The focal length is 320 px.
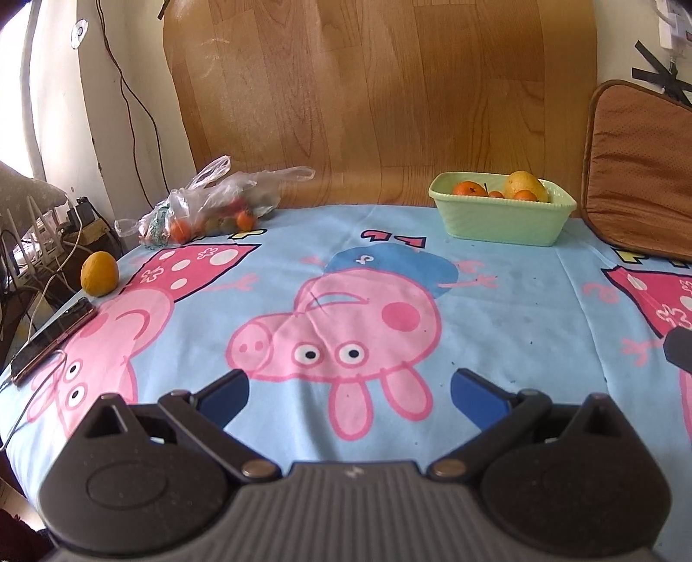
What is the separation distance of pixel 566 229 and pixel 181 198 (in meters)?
0.559

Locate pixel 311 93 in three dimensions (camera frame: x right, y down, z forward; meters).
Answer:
(-0.070, -0.333, 0.448)

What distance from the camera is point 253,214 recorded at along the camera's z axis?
464 millimetres

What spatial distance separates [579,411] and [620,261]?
309 millimetres

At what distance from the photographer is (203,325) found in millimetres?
264

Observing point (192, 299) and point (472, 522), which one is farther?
point (192, 299)

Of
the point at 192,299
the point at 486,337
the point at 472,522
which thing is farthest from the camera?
the point at 192,299

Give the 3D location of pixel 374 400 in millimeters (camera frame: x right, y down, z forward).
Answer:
(12, 60, 181)

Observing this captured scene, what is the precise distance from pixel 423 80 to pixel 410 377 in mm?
413

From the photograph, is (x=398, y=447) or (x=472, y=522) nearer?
(x=472, y=522)

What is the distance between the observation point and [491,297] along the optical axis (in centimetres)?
24.6

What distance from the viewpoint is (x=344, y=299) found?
272 mm

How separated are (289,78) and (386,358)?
48.4cm

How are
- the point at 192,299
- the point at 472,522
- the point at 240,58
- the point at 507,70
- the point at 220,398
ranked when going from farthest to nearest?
the point at 240,58 > the point at 507,70 > the point at 192,299 > the point at 220,398 > the point at 472,522

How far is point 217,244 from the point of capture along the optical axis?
1.408ft

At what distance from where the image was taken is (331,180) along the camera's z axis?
0.532 metres

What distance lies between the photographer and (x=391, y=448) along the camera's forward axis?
0.153m

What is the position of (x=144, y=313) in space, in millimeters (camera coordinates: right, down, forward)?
(-226, 18, 294)

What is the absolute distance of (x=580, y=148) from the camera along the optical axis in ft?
1.187

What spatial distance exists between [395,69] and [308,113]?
167 mm

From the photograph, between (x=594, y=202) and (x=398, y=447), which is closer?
(x=398, y=447)

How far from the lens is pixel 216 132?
0.542m

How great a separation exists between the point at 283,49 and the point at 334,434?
551 millimetres
